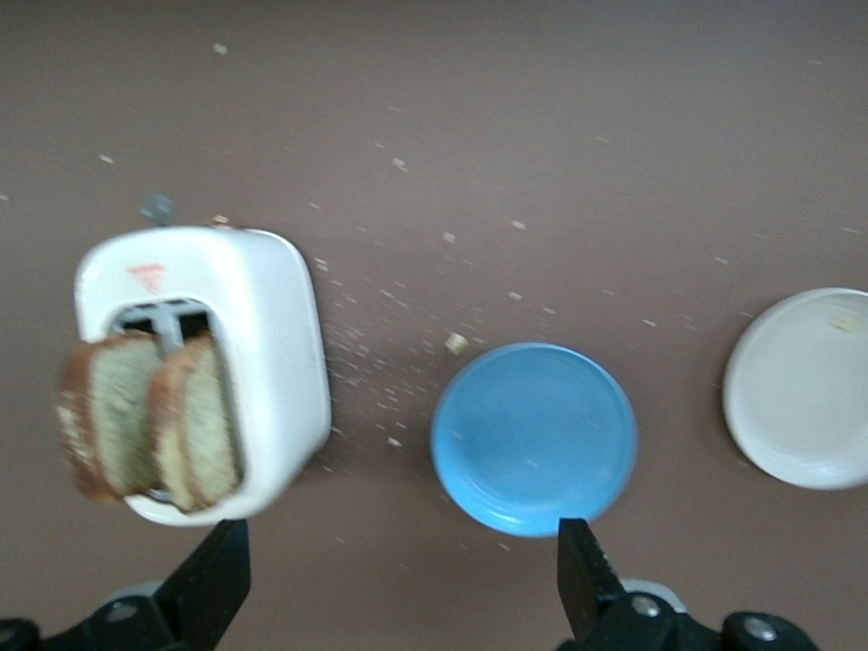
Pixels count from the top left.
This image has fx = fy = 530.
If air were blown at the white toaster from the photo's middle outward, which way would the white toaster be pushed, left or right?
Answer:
Left.
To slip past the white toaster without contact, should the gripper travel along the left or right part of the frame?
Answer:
Right.
